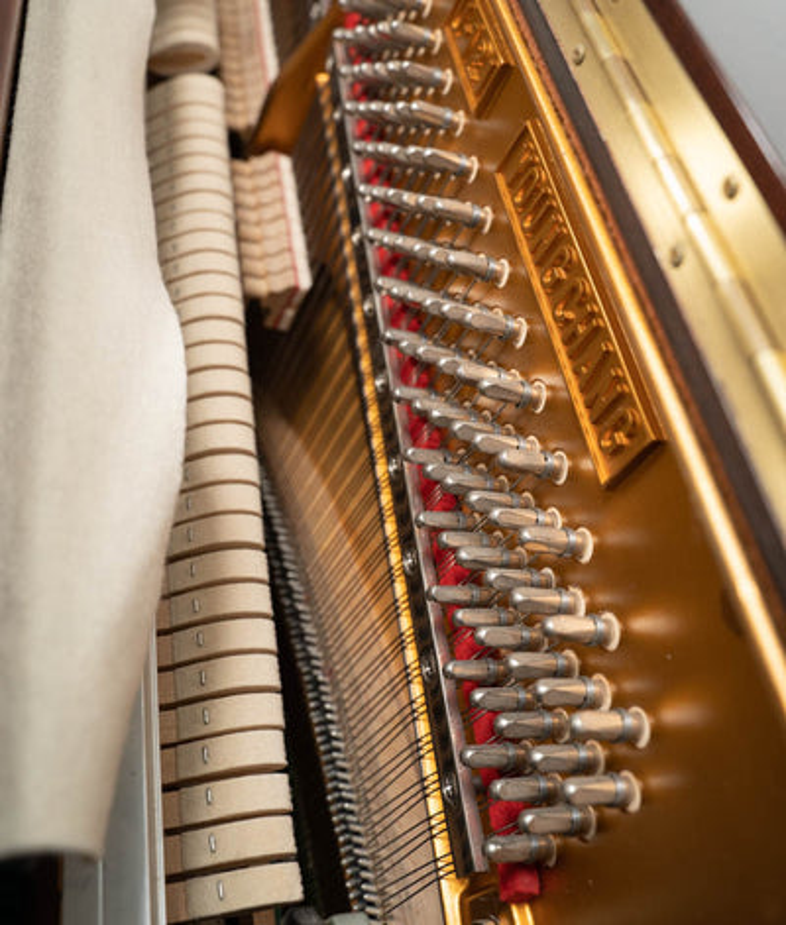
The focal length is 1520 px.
Along the camera's viewing axis, the engraved lettering on plate seen at <576, 311> is 758 mm out.
